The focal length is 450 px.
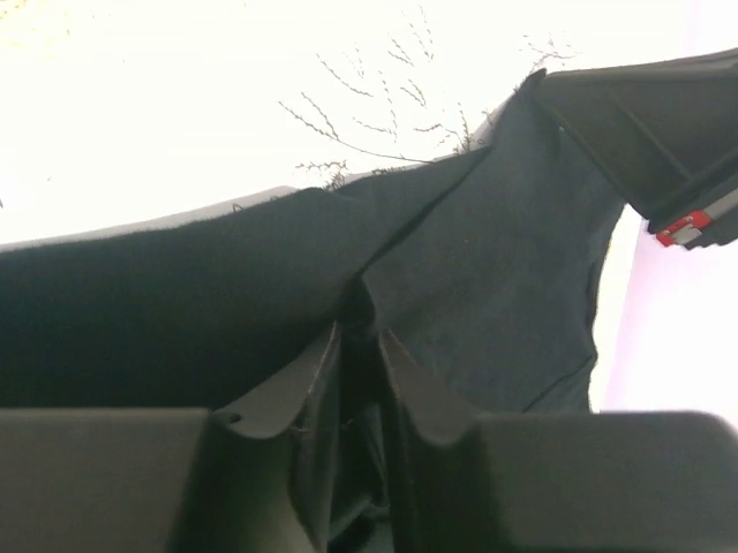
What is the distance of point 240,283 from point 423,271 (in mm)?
81

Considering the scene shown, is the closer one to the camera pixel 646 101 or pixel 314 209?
pixel 314 209

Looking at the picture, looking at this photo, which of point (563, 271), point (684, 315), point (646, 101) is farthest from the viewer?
point (684, 315)

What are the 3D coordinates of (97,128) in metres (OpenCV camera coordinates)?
(-0.054, -0.031, 0.091)

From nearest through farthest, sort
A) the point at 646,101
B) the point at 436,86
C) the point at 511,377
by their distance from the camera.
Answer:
the point at 436,86 < the point at 646,101 < the point at 511,377

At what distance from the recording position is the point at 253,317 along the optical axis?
0.125 meters

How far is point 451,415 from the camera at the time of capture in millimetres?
78

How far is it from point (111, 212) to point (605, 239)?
0.348m

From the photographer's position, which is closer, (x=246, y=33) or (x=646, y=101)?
(x=246, y=33)

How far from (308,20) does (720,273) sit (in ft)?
1.634

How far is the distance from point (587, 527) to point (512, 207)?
206mm

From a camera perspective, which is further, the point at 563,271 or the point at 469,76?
the point at 563,271

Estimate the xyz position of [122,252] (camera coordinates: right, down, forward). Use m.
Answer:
(-0.051, -0.006, 0.096)

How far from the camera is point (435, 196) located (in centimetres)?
17.6

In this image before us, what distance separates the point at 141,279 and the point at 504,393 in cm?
21.9

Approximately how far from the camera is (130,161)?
9.7 centimetres

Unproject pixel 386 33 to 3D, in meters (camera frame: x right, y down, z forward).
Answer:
(0.009, -0.079, 0.143)

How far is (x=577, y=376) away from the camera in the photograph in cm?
35.3

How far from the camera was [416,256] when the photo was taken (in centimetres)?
17.2

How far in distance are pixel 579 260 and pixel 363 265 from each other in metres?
0.210

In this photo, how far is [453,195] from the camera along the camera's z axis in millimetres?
182

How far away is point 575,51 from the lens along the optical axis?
250 mm

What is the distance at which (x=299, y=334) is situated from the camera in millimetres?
141
